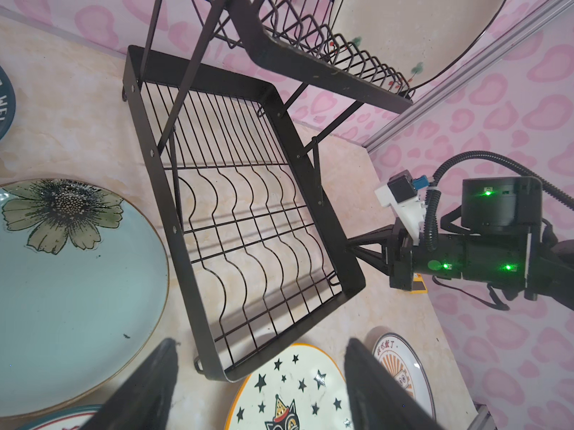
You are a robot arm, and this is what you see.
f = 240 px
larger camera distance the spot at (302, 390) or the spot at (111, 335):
the spot at (302, 390)
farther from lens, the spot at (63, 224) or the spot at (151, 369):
the spot at (63, 224)
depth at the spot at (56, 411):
18.2 cm
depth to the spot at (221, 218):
36.3 cm
